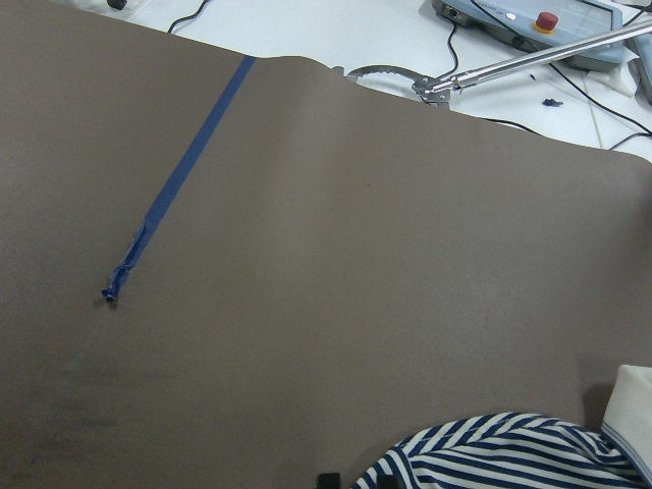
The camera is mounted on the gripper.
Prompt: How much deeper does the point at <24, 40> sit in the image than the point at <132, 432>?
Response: ~154 millimetres

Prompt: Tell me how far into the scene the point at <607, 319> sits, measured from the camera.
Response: ~294 millimetres

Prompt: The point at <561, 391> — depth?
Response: ~259 millimetres

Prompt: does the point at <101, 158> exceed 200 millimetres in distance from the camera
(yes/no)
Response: Yes

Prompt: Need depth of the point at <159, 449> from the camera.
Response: ~206 millimetres

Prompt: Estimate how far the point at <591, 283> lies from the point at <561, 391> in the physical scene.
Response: ~87 millimetres

